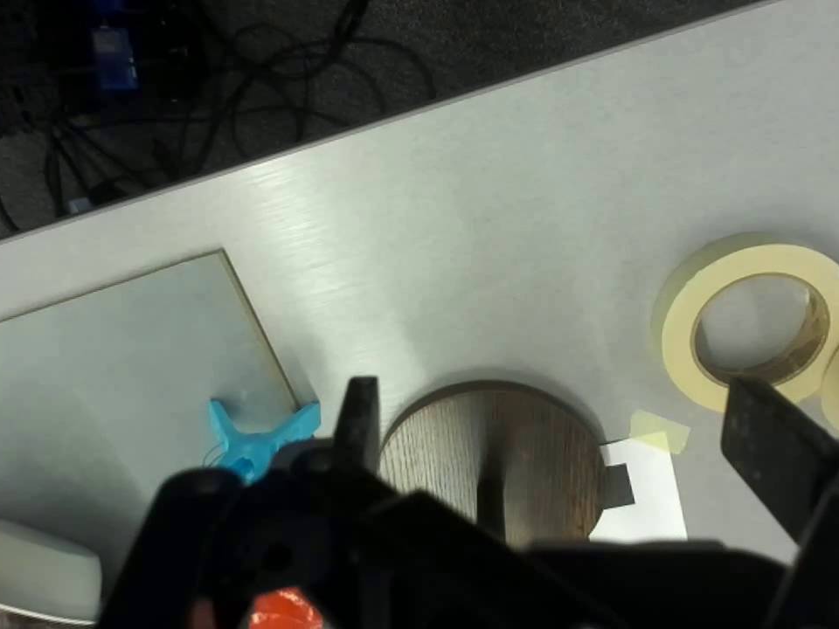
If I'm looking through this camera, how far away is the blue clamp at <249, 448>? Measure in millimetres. 413 millimetres.
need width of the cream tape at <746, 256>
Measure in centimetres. 11 centimetres.
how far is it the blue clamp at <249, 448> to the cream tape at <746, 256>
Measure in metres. 0.33 metres.
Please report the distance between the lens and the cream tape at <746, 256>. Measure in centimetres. 37 centimetres.
